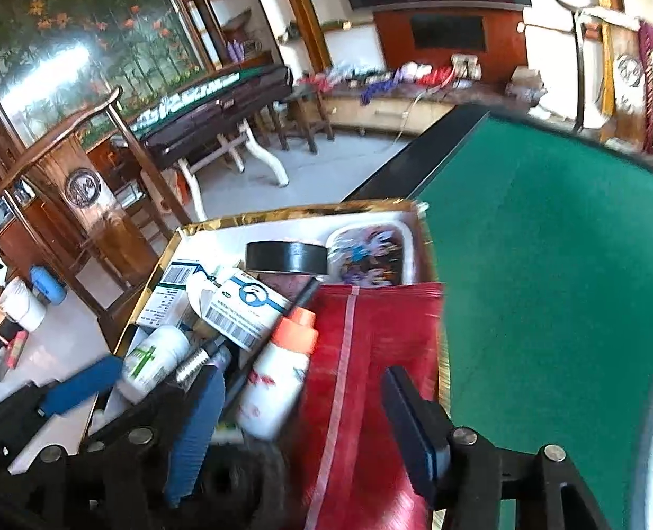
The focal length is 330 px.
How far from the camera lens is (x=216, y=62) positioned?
2.56 m

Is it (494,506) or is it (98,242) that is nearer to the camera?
(494,506)

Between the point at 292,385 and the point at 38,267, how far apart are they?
8.648ft

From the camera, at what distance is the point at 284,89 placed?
1.49 m

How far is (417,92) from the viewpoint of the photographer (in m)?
1.77

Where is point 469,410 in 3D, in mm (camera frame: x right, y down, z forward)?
(90, 87, 173)

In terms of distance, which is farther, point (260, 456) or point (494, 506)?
point (260, 456)

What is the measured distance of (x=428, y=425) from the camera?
7.7 centimetres

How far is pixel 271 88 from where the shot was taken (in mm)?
1428

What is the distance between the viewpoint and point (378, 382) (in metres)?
0.15

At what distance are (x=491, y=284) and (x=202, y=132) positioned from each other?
53.80 inches

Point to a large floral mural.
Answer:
(74, 33)

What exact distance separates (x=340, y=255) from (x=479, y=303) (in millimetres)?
111

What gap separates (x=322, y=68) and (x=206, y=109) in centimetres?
151.6

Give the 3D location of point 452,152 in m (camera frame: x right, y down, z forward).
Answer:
(0.163, -0.147, 0.384)

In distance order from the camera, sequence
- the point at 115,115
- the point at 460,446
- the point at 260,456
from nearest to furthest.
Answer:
the point at 460,446 < the point at 260,456 < the point at 115,115

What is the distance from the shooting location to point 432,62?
6.023 feet

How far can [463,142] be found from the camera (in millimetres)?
400
